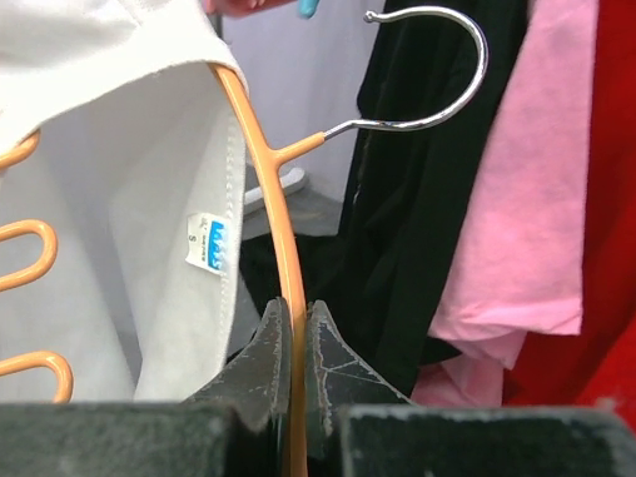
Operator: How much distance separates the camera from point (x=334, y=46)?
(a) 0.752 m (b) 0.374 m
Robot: a
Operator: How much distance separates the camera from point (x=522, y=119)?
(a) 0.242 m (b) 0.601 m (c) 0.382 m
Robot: a
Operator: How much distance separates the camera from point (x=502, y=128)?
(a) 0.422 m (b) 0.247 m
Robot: b
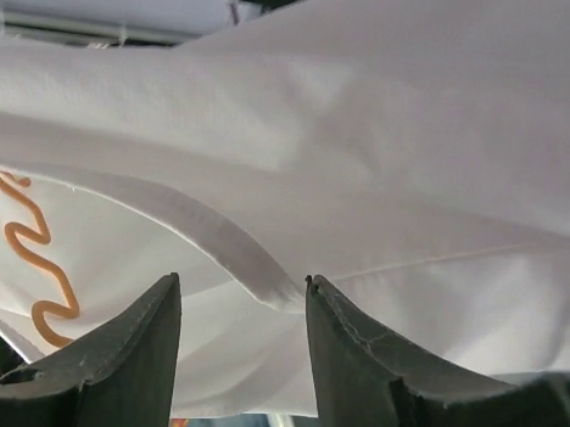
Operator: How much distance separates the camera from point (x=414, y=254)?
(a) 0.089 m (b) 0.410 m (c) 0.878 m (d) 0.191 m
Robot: d
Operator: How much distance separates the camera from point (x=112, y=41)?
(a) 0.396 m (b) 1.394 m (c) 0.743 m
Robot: c
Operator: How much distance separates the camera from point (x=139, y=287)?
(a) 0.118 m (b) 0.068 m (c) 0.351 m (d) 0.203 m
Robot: d
